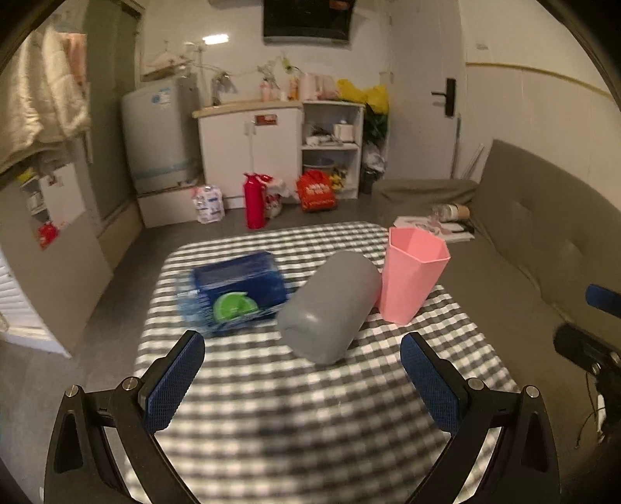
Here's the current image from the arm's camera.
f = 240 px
Prompt: I'd like to know which is nearer the camera: pixel (507, 240) or pixel (263, 148).
Options: pixel (507, 240) | pixel (263, 148)
Response: pixel (507, 240)

Prompt: Distance of pixel (244, 434) from the lens?
Options: 4 cm | 8 cm | 15 cm
Response: 15 cm

Prompt: If I drew a straight line from pixel (507, 240) to pixel (495, 307), how long would it be?
Options: 40 cm | 146 cm | 95 cm | 61 cm
Response: 40 cm

Prompt: Find the depth of pixel (313, 152).
Options: 90 cm | 176 cm | 24 cm | 46 cm
Response: 176 cm

Prompt: So how far away from us is pixel (439, 119) in this picture?
Options: 230 cm | 984 cm | 476 cm | 111 cm
Response: 111 cm

Prompt: Now determine: pixel (495, 307) or pixel (357, 247), which is farther from the camera?
Options: pixel (495, 307) | pixel (357, 247)
Response: pixel (495, 307)

